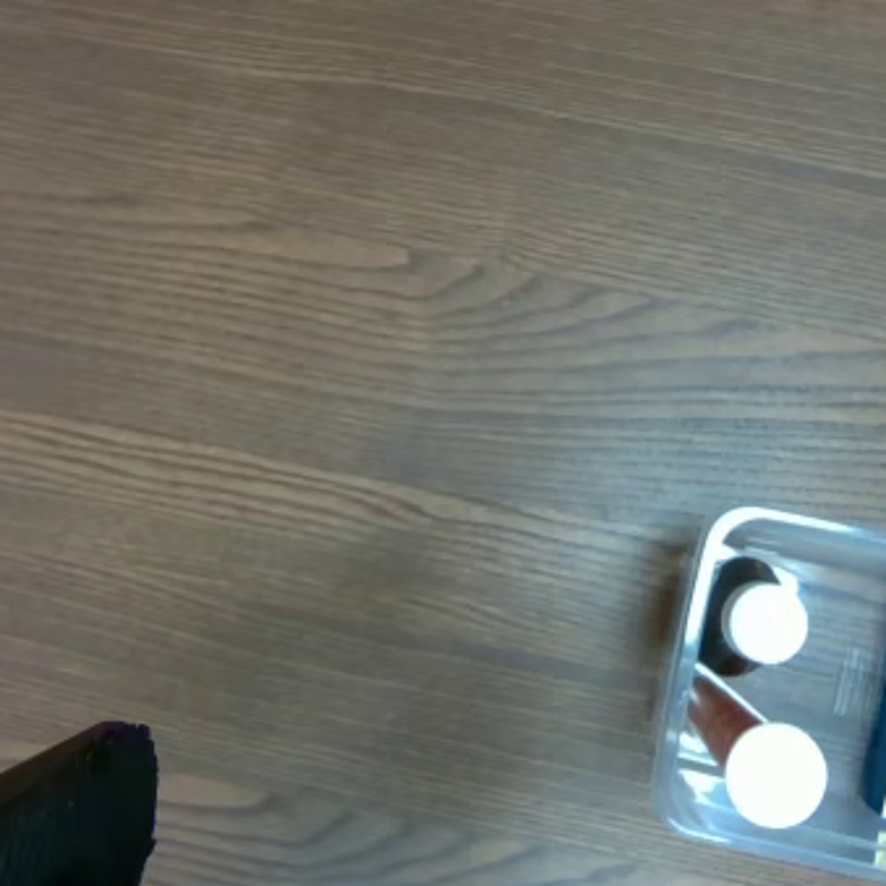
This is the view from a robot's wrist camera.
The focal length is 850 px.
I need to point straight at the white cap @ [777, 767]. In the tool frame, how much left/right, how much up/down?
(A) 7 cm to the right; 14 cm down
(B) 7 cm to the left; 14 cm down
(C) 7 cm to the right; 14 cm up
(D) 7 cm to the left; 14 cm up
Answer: (A)
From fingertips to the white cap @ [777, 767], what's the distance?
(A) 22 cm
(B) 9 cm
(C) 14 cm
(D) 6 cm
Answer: (A)
